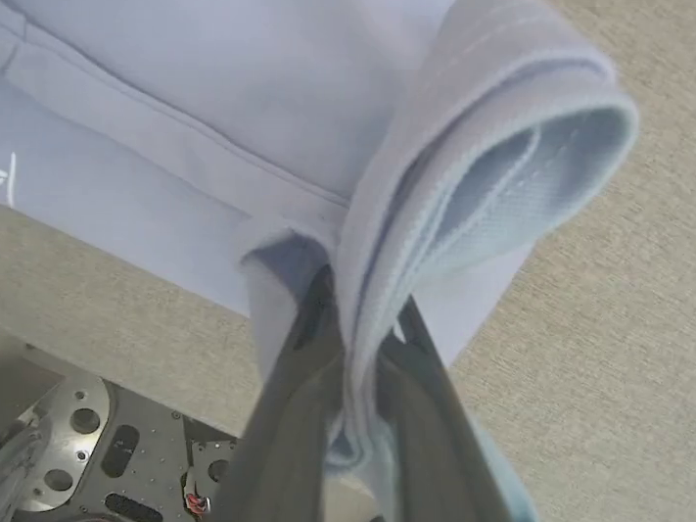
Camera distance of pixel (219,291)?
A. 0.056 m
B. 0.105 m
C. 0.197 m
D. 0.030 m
C

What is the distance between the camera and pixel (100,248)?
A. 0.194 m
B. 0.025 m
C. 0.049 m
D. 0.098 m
A

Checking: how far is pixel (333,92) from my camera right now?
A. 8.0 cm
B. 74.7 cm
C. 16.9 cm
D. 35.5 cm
C

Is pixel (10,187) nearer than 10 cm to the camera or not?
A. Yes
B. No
B

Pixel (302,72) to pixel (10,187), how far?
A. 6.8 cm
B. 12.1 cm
B

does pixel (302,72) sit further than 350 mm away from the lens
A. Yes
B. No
B

